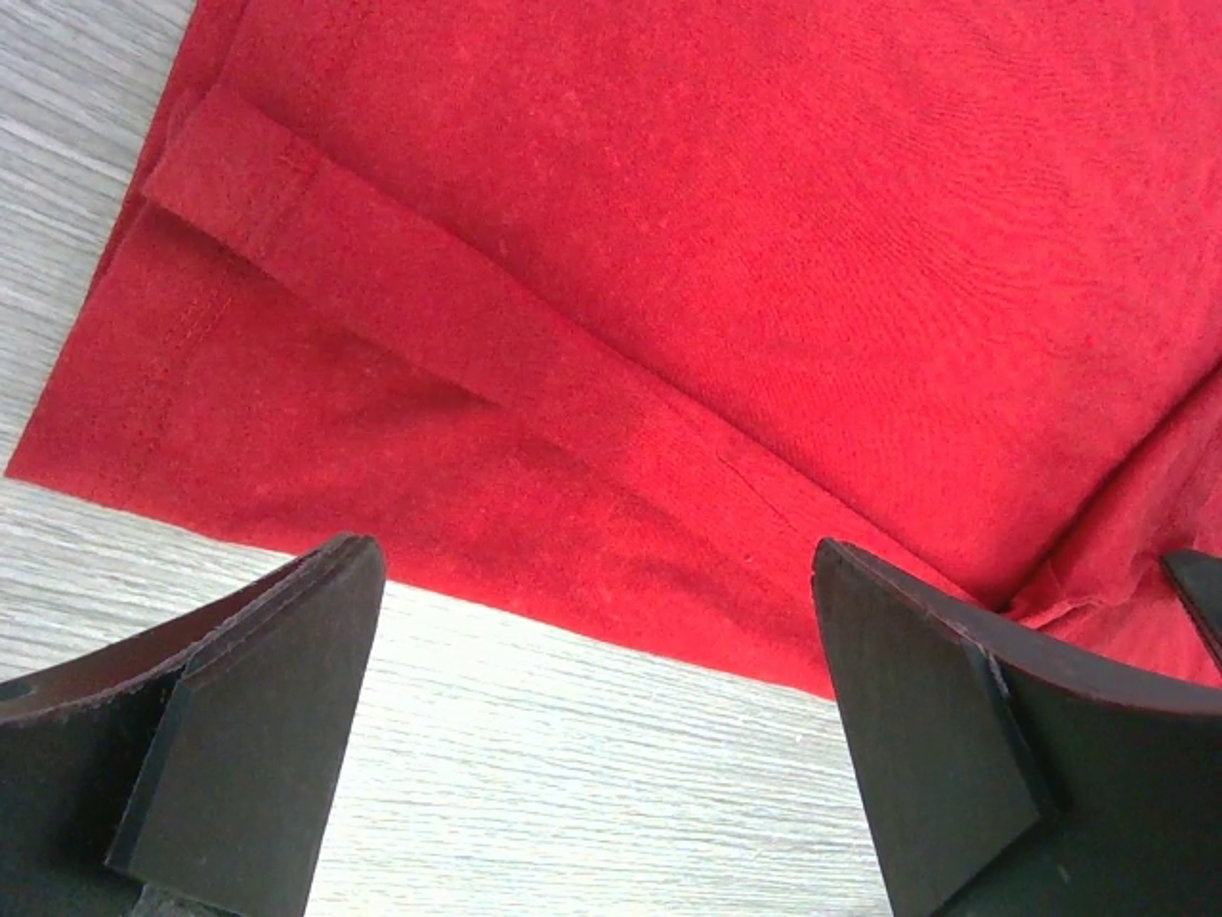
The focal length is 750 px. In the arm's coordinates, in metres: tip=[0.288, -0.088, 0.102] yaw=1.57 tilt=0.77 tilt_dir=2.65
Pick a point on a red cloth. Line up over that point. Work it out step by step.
Red cloth: pixel (600, 304)
Where the gripper would land: (479, 467)
Error right in the image ≈ 0.039 m
Error up in the image ≈ 0.048 m
Image right, in the arm's axes = (cos(yaw), sin(yaw)) = (cos(1.57), sin(1.57)) = (0.001, 1.000)
Image up, in the arm's axes = (-sin(yaw), cos(yaw)) = (-1.000, 0.001)
Move = error right × image right + error up × image up = 0.039 × (0.001, 1.000) + 0.048 × (-1.000, 0.001) = (-0.048, 0.039) m
Target = tip + move = (0.288, -0.088) + (-0.048, 0.039) = (0.240, -0.049) m
Distance to move = √((-0.048)² + 0.039²) = 0.062 m
Lined up already (within 0.02 m)? 0.062 ≥ 0.02, so no
